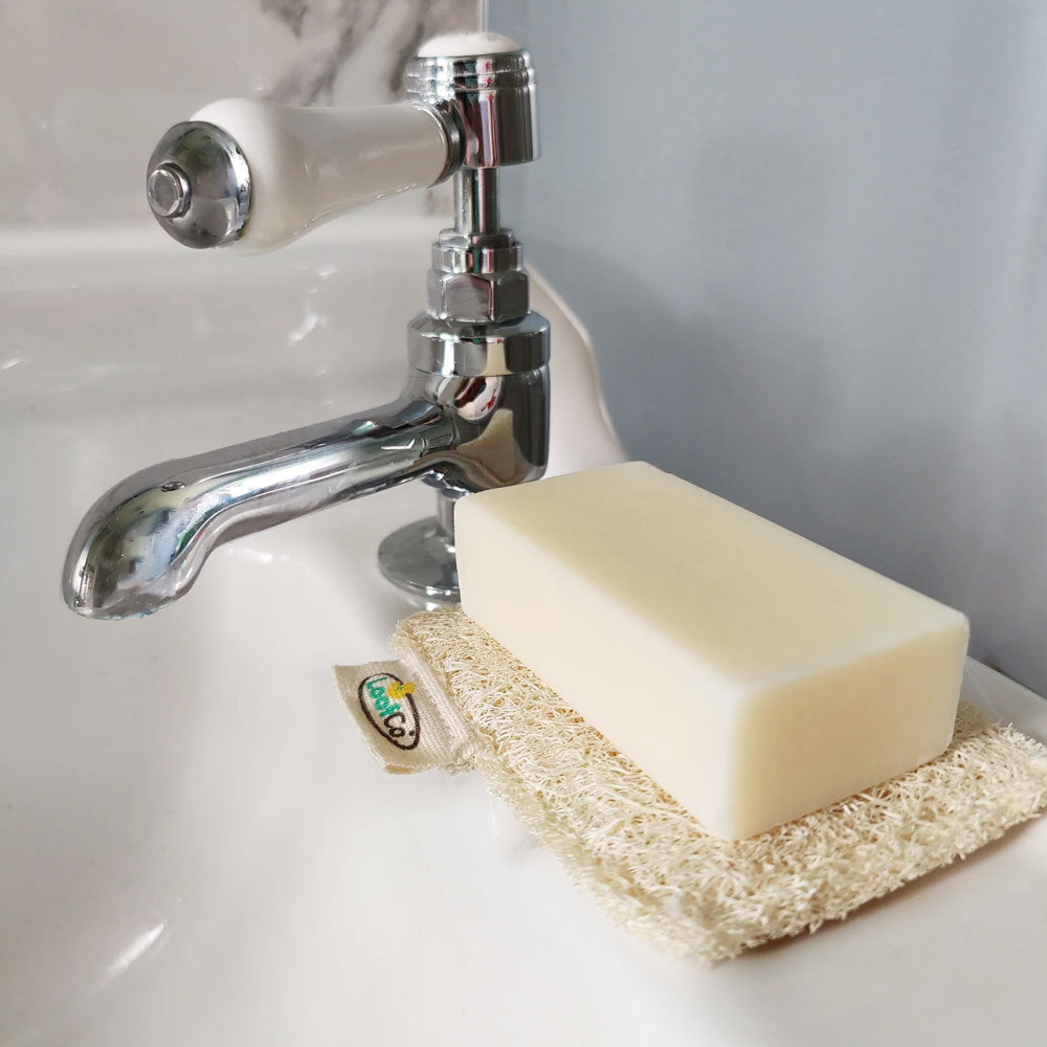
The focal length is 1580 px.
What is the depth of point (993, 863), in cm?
31.3
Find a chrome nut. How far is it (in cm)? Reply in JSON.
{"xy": [479, 296], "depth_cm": 38.6}
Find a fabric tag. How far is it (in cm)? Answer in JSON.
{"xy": [405, 715], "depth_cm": 35.2}
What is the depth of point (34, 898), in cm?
40.8
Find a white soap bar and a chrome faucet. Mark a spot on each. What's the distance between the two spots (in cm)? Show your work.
White soap bar: at (711, 642), depth ≈ 30.2 cm
Chrome faucet: at (448, 343), depth ≈ 38.8 cm
Gap across the image ≈ 8.6 cm
Depth gap = 38.8 - 30.2 = 8.6 cm
Distance = √(gap across the image² + depth gap²) = √(8.6² + 8.6²) = 12.2 cm
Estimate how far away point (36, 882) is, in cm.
41.0
